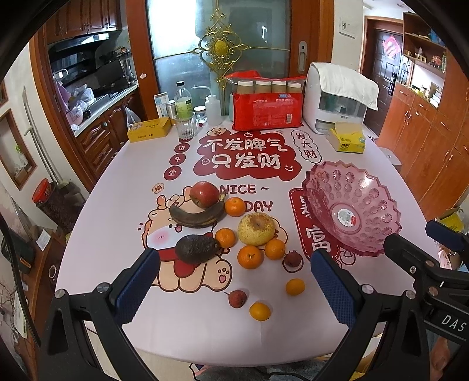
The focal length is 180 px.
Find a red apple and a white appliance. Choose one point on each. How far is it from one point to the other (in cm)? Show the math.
Red apple: at (204, 193), depth: about 38.3 cm
White appliance: at (337, 93), depth: about 47.3 cm
Difference in the image plane: about 55.7 cm
Depth difference = 47.3 - 38.3 = 9.0 cm
Total distance = sqrt(difference in the image plane^2 + depth difference^2) = sqrt(55.7^2 + 9.0^2) = 56.4 cm
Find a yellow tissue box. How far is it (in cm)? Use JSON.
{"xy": [346, 138], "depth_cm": 54.0}
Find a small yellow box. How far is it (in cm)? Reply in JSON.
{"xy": [154, 129], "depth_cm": 64.4}
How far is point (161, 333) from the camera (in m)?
0.240
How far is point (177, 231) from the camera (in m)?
0.384
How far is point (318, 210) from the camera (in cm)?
37.3
